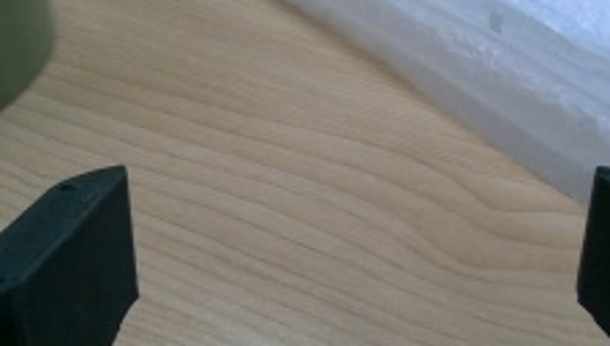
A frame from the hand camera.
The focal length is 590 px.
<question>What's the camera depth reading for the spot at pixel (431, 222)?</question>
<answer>Approximately 7.0 inches</answer>
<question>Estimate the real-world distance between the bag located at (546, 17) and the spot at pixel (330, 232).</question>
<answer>Approximately 6.4 inches</answer>
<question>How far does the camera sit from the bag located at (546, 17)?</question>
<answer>Approximately 10.4 inches</answer>
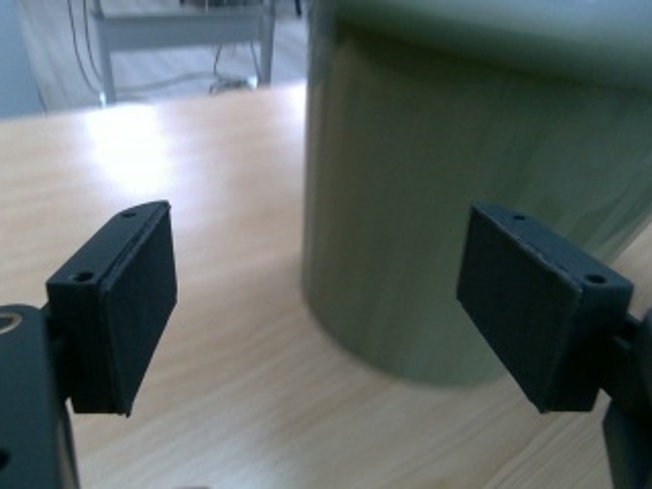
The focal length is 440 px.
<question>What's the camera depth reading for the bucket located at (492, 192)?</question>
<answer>Approximately 6.8 inches</answer>
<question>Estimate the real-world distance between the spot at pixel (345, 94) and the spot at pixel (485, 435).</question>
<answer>Approximately 7.7 inches</answer>
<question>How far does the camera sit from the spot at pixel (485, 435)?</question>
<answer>Approximately 9.7 inches</answer>
